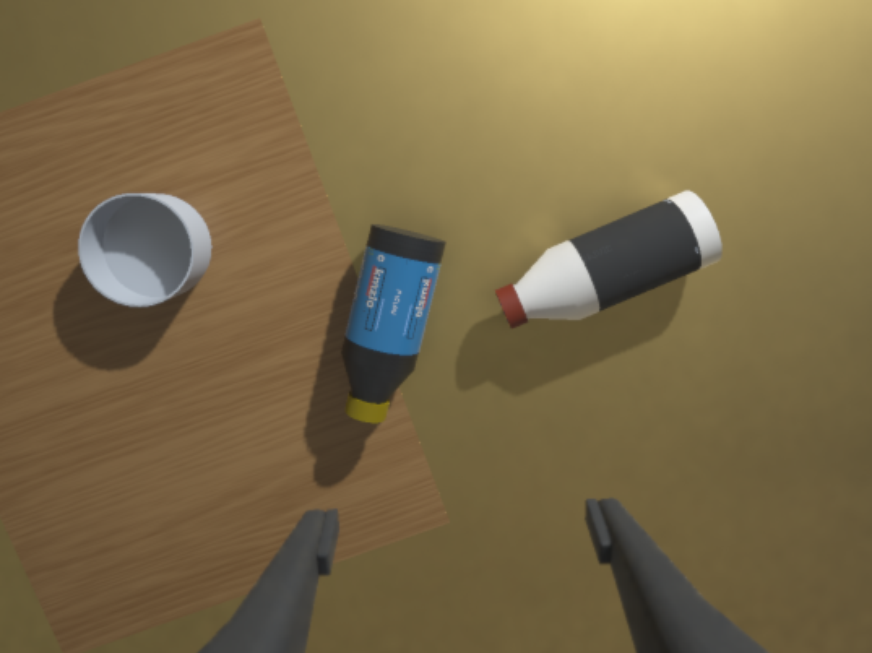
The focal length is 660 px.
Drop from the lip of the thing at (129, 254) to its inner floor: 3.0 centimeters
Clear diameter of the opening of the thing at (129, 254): 7.4 centimeters
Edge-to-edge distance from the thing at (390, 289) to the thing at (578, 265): 4.1 centimeters
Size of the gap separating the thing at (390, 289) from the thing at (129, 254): 11.0 centimeters
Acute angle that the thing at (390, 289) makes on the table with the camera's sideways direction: 76 deg
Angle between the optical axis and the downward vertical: 11 deg
